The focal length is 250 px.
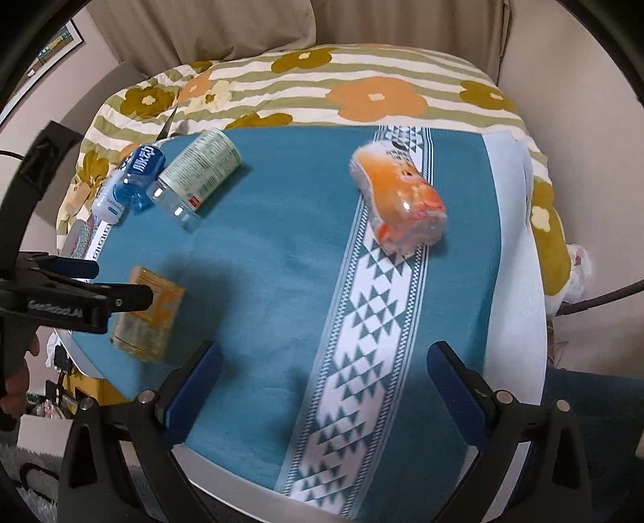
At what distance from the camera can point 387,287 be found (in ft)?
0.640

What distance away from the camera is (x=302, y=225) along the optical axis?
23.0 centimetres

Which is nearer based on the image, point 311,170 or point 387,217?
point 387,217

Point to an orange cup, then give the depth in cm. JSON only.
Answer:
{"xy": [399, 201], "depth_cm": 15.8}

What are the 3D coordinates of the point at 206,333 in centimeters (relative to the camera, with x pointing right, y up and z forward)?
(-10.7, -5.5, 20.7)

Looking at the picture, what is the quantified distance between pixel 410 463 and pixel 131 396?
287mm

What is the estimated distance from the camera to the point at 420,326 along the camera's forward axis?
179mm

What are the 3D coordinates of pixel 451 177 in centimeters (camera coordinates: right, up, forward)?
(13.8, 10.3, 22.3)

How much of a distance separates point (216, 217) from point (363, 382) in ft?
0.732

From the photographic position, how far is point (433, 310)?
181mm

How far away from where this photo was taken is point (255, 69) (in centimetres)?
75.3

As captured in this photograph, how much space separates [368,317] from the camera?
0.189 m

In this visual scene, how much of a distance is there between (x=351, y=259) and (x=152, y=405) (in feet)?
0.590

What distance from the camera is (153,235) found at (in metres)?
0.267

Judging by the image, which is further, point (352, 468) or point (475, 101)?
point (475, 101)

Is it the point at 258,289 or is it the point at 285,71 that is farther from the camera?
the point at 285,71

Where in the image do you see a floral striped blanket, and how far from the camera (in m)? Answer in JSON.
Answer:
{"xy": [322, 89], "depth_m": 0.615}

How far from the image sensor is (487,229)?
0.194m

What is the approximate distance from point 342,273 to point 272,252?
2.67 inches
